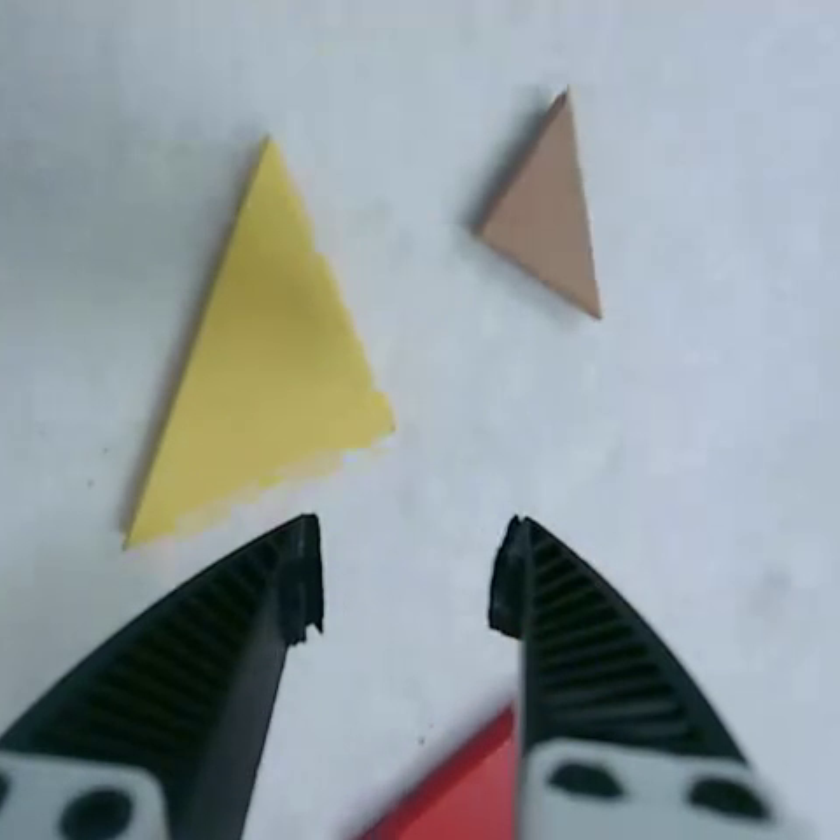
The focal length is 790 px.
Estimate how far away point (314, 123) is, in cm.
16.1
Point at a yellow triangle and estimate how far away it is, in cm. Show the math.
Location: (265, 357)
Edges: (192, 341), (392, 414)
Apparent size = sqrt((392 - 192)^2 + (414 - 341)^2) = 213 px
True size ≈ 4.5 cm
Depth = focal length * true size / apparent size = 790 * 4.5 / 213 = 16.7 cm
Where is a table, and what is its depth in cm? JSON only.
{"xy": [763, 436], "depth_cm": 18.1}
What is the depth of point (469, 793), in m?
0.19
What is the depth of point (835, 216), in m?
0.17
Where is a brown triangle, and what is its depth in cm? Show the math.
Location: (552, 205)
Edges: (472, 220), (584, 203)
Apparent size = sqrt((584 - 472)^2 + (220 - 203)^2) = 113 px
True size ≈ 2.3 cm
Depth = focal length * true size / apparent size = 790 * 2.3 / 113 = 16.1 cm
